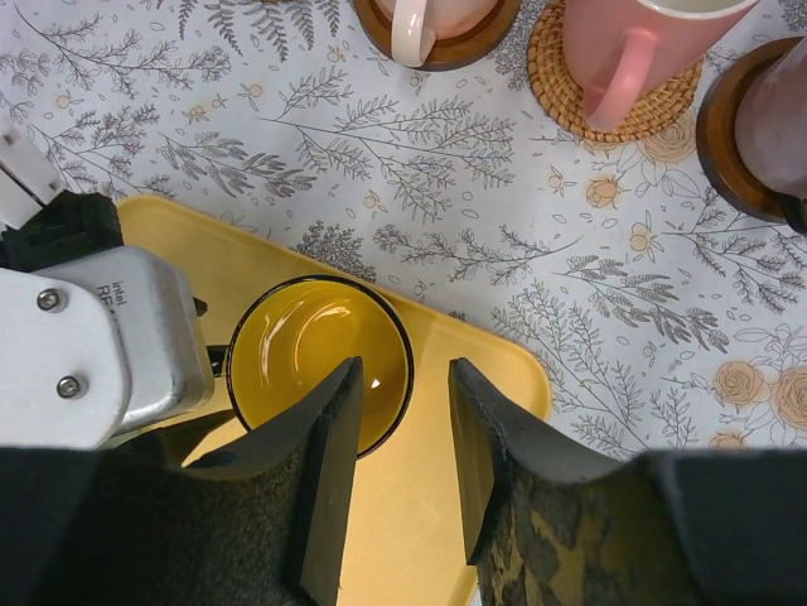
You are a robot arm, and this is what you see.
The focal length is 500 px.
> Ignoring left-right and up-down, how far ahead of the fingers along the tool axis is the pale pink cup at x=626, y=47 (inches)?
~5.7in
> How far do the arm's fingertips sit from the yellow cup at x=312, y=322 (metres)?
~0.159m
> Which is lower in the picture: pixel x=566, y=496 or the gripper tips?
Pixel x=566, y=496
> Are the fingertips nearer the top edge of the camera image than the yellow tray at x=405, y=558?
Yes
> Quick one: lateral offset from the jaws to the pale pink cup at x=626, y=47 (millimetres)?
96mm right
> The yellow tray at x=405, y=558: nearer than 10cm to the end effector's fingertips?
No
